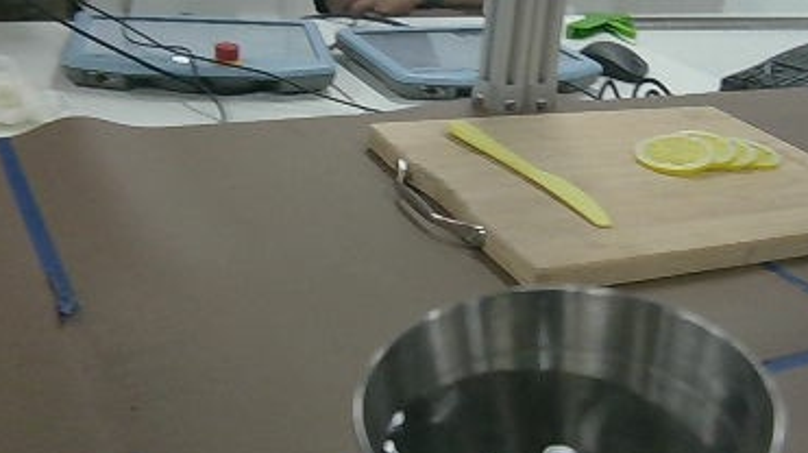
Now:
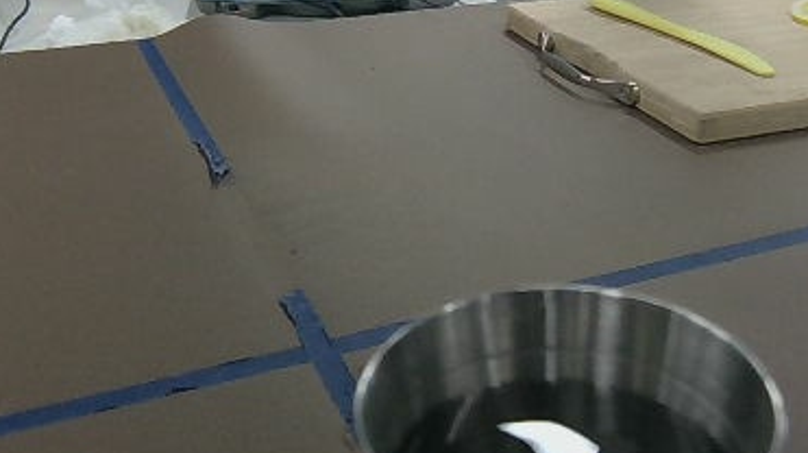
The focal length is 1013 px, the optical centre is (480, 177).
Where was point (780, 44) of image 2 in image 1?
[621, 190]
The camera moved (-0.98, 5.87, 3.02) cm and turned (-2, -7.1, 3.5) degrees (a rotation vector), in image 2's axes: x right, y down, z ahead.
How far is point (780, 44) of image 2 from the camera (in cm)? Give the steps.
Same point in image 1: (621, 190)
Lens distortion: small
With the camera's turn undone = (621, 190) rotated by (2, 7.1, -3.5) degrees = (751, 142)
Shift in y = 142 - 44 = 98 px
Pixels from centre = 142 - 177 = -35 px
Depth = (focal length * move down - pixels from centre * move ahead) / shift = (1013 * 5.87 - (-35) * 3.02) / 98 = (5946.31 - (-105.7)) / 98 = 6052.01 / 98 = 61.8 cm
